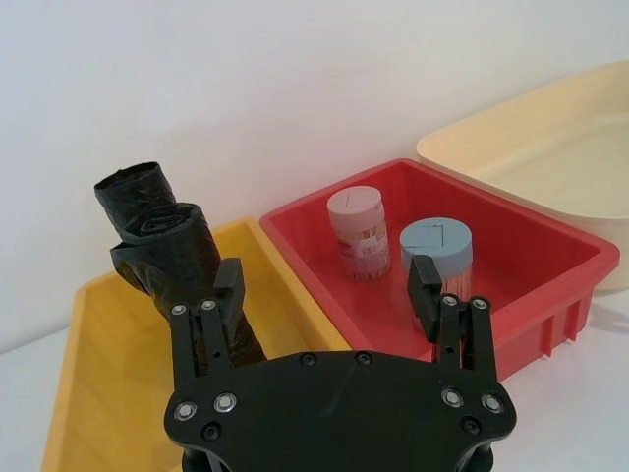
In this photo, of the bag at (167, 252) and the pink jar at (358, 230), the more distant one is the pink jar.
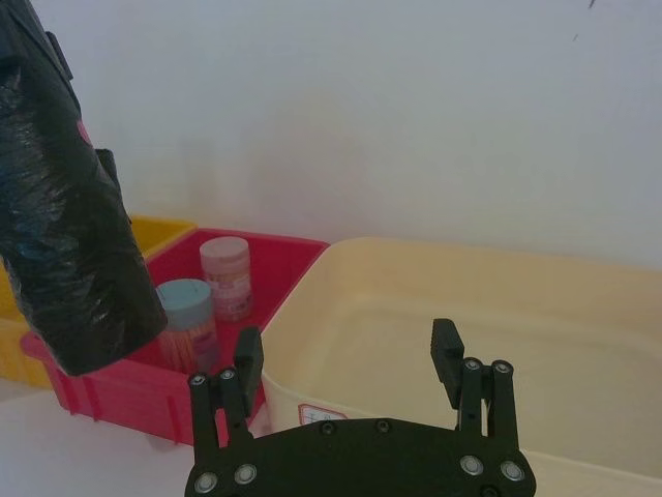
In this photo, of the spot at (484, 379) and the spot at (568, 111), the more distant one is the spot at (568, 111).
